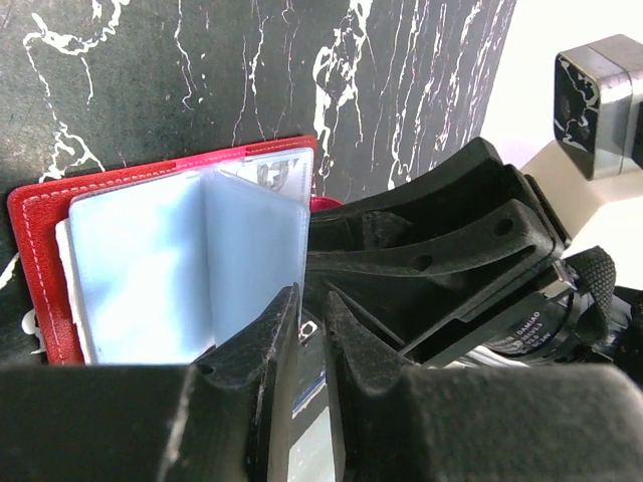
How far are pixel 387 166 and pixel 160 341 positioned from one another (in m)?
0.257

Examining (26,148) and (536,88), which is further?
(536,88)

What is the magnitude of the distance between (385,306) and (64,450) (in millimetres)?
161

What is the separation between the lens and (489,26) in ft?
1.674

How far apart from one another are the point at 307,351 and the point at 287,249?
0.689ft

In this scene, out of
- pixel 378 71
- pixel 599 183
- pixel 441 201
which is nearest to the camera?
pixel 599 183

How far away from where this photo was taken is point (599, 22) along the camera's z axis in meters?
0.583

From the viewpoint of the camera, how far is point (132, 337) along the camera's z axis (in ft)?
0.508

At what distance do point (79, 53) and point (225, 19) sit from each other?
0.063 meters

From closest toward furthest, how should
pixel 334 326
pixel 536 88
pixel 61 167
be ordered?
pixel 334 326 < pixel 61 167 < pixel 536 88

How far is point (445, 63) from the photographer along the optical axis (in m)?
0.406

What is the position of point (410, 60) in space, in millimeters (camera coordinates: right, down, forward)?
(80, -153, 327)

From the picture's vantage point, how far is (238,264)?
0.559 ft

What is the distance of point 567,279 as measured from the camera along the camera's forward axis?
146mm

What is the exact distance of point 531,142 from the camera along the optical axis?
678 millimetres

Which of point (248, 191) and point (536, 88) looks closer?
point (248, 191)

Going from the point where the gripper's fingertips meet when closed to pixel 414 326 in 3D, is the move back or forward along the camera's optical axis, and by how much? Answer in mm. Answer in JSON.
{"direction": "forward", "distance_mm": 28}

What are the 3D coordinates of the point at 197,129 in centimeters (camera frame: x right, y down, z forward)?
(-4.9, -4.8, 16.4)

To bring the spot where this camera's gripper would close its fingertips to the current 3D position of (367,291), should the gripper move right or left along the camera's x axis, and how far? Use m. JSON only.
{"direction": "right", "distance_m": 0.026}

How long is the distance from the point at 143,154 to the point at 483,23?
1.620 ft

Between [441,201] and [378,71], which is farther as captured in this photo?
[378,71]

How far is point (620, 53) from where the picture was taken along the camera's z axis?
0.138 metres

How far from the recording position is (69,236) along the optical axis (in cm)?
12.7

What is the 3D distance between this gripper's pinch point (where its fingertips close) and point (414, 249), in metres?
0.049

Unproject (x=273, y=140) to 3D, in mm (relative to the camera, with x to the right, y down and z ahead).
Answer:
(-21, -55, 208)

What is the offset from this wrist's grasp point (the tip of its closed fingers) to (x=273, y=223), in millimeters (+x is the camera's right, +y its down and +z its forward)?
(-14, -27, 3)

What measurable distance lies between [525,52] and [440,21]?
0.384 metres
